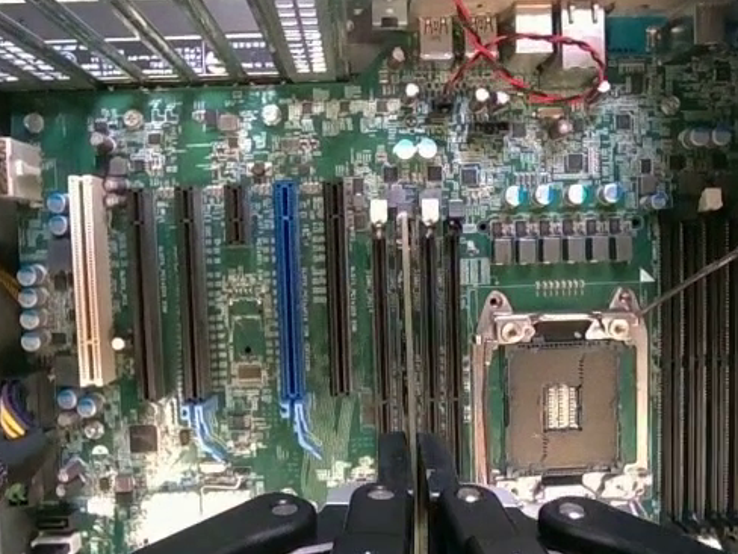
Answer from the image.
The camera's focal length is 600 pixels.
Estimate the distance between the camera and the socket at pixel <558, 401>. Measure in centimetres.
Approximately 25.9 cm.
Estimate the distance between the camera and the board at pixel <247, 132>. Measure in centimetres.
Approximately 25.5 cm.
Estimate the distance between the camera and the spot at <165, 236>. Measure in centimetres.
Approximately 25.5 cm.
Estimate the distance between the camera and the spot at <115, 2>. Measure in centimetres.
Approximately 17.5 cm.
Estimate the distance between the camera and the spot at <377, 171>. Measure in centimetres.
Approximately 25.6 cm.
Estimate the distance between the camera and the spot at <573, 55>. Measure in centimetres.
Approximately 22.7 cm.
